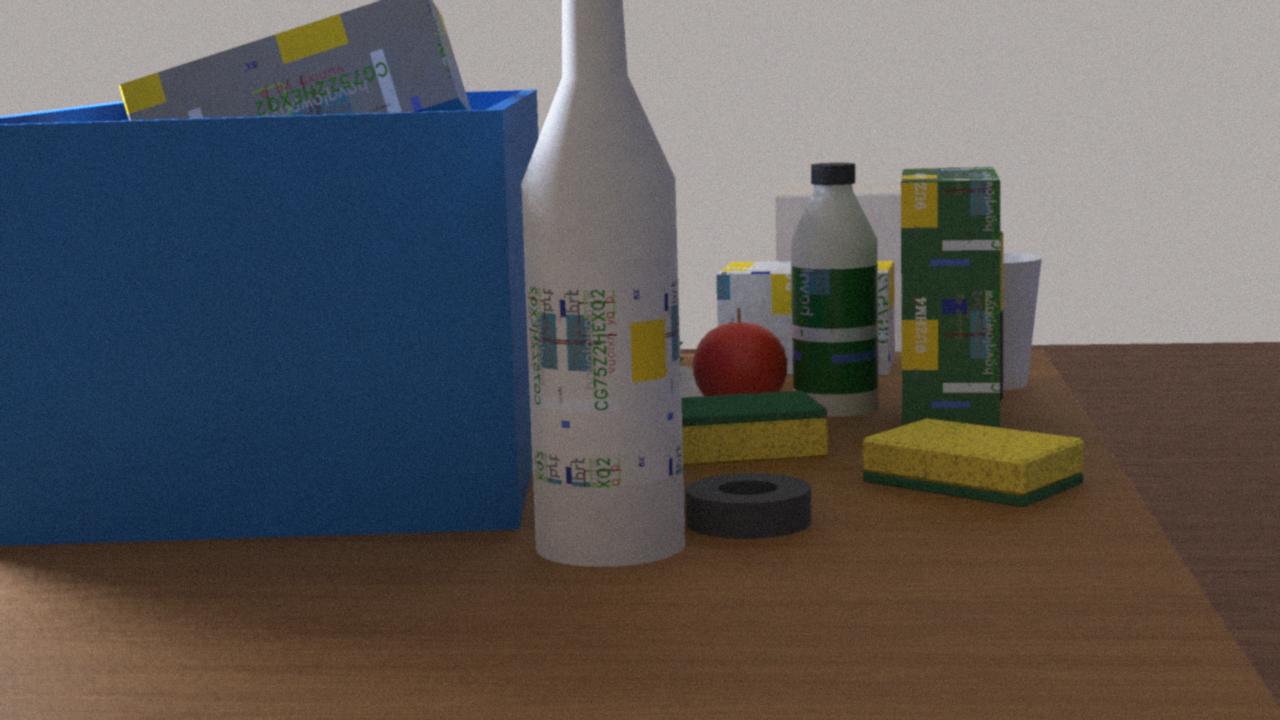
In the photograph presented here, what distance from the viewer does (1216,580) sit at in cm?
325.1

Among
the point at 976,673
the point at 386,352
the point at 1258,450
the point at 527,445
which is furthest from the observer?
the point at 1258,450

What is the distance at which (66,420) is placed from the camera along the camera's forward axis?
979 millimetres

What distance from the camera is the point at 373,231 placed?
964 mm

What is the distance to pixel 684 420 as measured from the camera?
3.688 feet

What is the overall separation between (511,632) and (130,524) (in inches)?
10.72

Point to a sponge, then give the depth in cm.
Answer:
(974,461), 102.5 cm

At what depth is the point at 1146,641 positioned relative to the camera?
0.78 m

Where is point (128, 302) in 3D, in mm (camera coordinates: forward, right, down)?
(969, -264, -30)

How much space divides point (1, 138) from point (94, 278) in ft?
0.28

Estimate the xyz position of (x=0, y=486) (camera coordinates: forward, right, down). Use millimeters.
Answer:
(985, -336, 66)

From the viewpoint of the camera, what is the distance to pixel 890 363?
1.43 m

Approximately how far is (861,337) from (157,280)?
49.3cm

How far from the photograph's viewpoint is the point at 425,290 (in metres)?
0.97

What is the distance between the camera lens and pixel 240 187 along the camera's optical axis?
0.96 m

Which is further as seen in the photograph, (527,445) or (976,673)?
(527,445)

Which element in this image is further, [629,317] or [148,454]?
[148,454]

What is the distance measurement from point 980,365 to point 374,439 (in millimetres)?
380

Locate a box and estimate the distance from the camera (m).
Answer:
(950,295), 1.133 m
